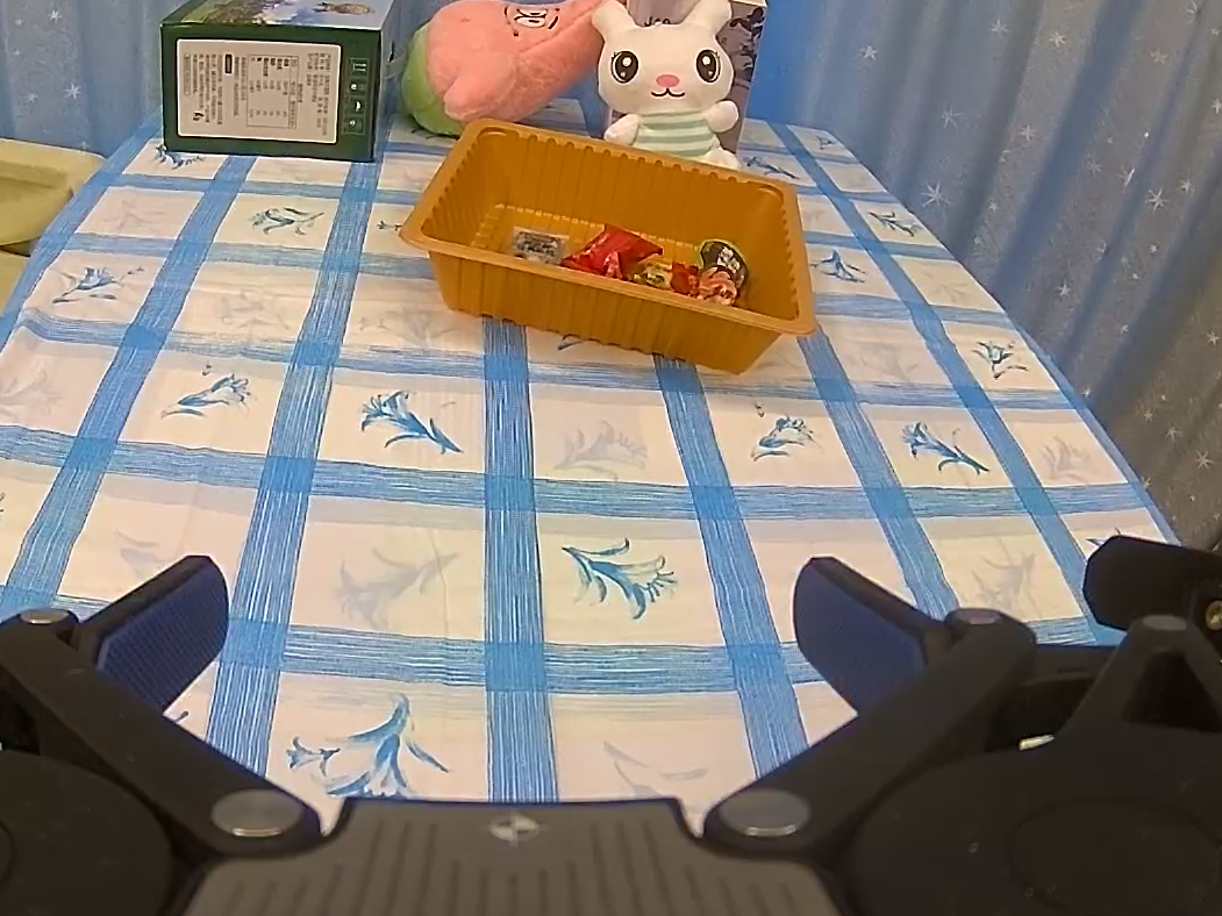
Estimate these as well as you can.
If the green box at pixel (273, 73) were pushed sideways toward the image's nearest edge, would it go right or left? Left
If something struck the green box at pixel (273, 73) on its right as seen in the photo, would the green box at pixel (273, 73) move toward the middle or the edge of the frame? The edge
